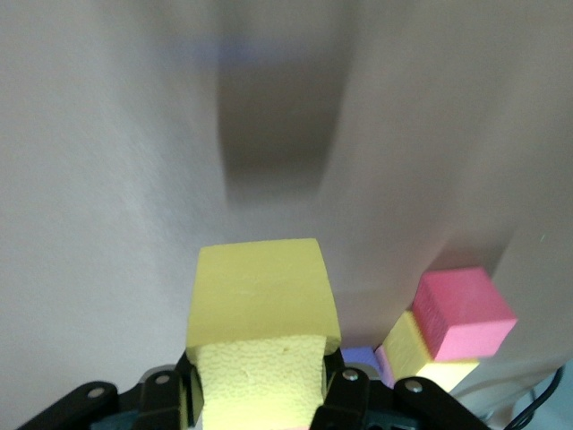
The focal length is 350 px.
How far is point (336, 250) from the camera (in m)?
0.28
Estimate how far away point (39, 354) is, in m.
0.28
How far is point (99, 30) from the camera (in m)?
0.15
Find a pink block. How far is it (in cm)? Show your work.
Position in the image: (464, 318)
Edges: (415, 318), (510, 309)
Apparent size = sqrt((510 - 415)^2 + (318 - 309)^2) = 95 px
Real size: about 8.4 cm
Distance = focal length * real size / apparent size = 350 * 8.4 / 95 = 30.9 cm
